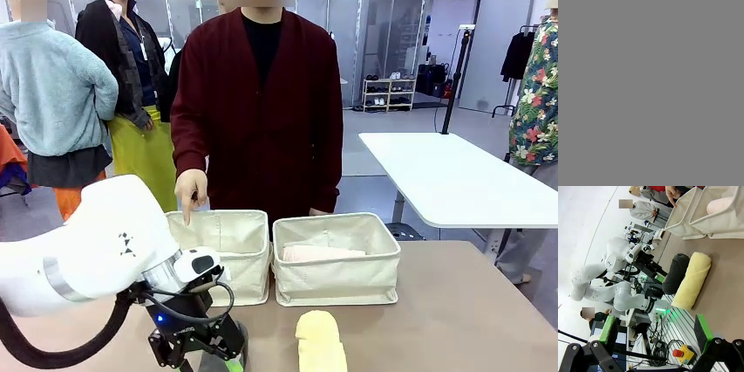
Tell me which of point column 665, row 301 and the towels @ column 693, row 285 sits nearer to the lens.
Checking point column 665, row 301 against the towels @ column 693, row 285, the one with less depth is the towels @ column 693, row 285.
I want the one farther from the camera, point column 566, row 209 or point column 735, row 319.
Comparing point column 566, row 209 with point column 735, row 319, the object at greater depth is point column 566, row 209.
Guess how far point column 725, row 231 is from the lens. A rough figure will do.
The depth of point column 725, row 231 is 40 cm.
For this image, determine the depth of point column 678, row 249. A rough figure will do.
Looking through the camera, point column 678, row 249 is about 87 cm away.
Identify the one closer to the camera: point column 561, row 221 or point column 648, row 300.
Of point column 648, row 300 and point column 561, row 221, the one nearer the lens is point column 648, row 300.
